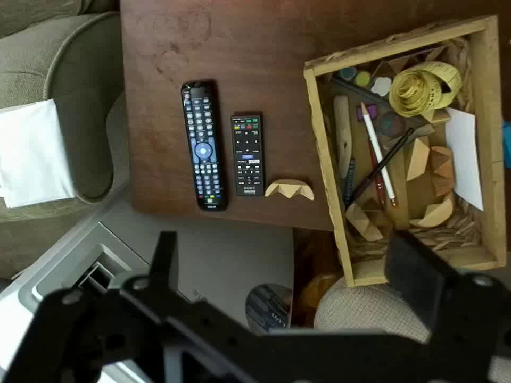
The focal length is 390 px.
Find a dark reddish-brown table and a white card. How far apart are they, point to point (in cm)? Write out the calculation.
Dark reddish-brown table: pixel (165, 165), depth ≈ 66.4 cm
White card: pixel (464, 153), depth ≈ 52.1 cm
Difference in the image plane ≈ 41.6 cm
Depth difference = 66.4 - 52.1 = 14.3 cm
Total distance = sqrt(difference in the image plane^2 + depth difference^2) = sqrt(41.6^2 + 14.3^2) = 44.0 cm
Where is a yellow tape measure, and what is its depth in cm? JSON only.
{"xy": [421, 88], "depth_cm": 50.1}
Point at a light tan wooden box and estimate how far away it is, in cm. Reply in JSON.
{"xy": [497, 159], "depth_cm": 45.9}
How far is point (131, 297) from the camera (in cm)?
10.8
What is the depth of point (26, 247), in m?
1.689
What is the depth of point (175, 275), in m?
0.140
